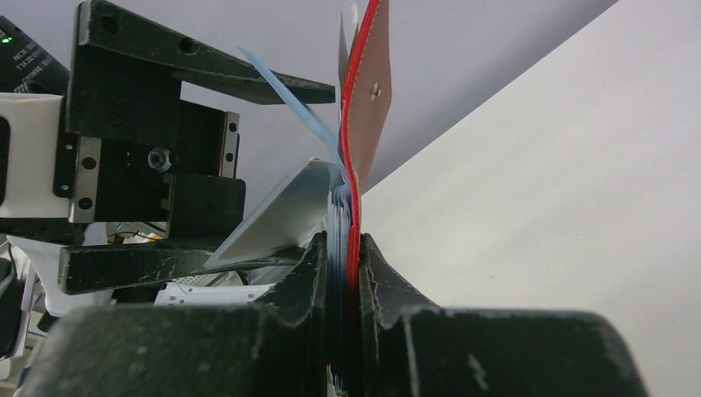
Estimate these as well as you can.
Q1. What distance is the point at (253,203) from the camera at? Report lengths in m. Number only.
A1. 0.732

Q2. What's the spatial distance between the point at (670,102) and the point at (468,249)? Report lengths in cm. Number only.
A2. 31.3

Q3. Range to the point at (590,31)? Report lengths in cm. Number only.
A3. 59.1

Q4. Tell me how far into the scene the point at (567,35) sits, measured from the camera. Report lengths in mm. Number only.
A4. 646

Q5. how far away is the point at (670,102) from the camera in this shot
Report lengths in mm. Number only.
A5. 451

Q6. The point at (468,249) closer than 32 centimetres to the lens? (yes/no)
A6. no

